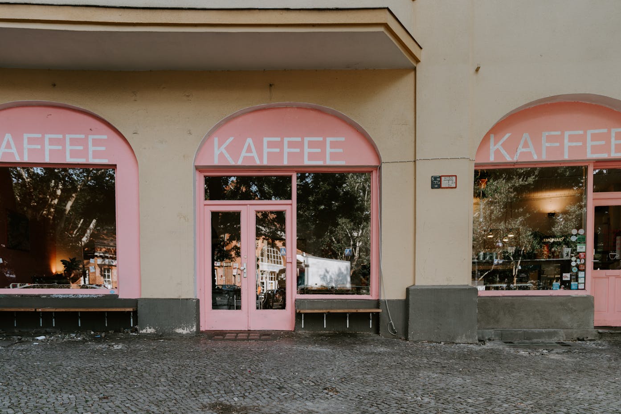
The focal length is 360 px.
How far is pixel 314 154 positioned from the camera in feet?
20.2

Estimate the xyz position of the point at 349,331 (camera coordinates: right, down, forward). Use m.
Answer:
(0.67, 2.14, 6.21)

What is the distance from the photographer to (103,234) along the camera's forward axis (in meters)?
6.32

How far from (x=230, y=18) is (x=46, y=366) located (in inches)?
199

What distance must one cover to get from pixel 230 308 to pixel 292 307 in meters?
1.10

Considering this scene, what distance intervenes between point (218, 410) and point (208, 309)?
9.79 ft

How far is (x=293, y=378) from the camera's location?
420cm

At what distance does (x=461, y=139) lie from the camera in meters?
5.81

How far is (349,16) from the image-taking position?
4916 mm

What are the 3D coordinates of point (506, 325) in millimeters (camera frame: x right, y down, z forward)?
(3321, 2000, 6185)

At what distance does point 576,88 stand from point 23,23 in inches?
320

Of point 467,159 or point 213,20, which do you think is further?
point 467,159

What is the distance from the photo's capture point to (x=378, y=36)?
5.09 metres

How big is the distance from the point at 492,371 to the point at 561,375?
79 cm

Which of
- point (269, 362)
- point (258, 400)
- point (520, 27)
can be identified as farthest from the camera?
point (520, 27)

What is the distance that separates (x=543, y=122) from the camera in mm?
6108

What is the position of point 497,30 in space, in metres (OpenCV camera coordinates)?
(2.97, -2.80, 5.83)

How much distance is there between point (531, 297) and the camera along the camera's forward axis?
624cm

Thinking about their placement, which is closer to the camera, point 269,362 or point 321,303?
point 269,362

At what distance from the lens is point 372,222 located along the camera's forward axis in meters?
6.27

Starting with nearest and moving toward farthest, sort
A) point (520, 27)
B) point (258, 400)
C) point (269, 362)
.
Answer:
point (258, 400) → point (269, 362) → point (520, 27)

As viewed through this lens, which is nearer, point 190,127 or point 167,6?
point 167,6

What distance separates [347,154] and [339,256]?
1789 millimetres
